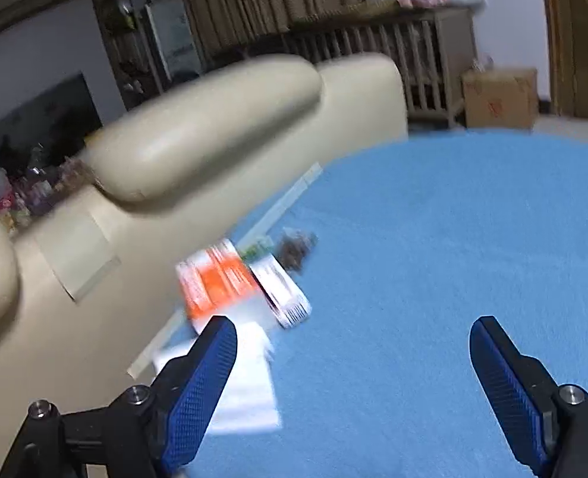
How far from the camera would you say the orange-and-white box at 215,280 is? Report lengths in centimetres. Roughly is fine. Leave out the unit. 44
For this image, determine the depth of the point at 398,426. Report lengths in centimetres. Roughly is fine. Leave out the unit. 30
The dark crumpled wrapper at 298,248 is how far from the camera? Report lengths in centimetres. Roughly is fine. Leave out the unit. 56
If I'm looking through this camera, how far away is the cream sofa at 54,233? Report lengths in centimetres. Roughly is fine. Leave out the unit. 52
